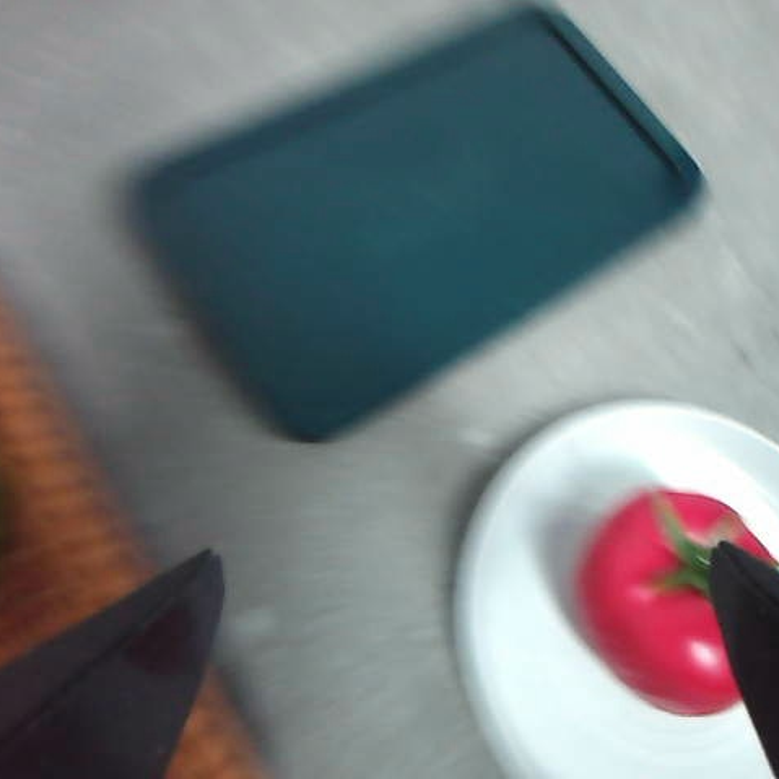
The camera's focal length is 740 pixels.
**Question:** How much further along its pointing direction must the tool tip go to reach the level of the tomato at (646, 612)? I need it in millimetres.
**Answer:** 119 mm.

**Question:** Before grasping the tomato at (646, 612), should you move the gripper right?
**Answer:** Yes.

**Question:** how much distance between gripper fingers and the plate at (560, 718)
I need it in millimetres.
**Answer:** 210 mm.

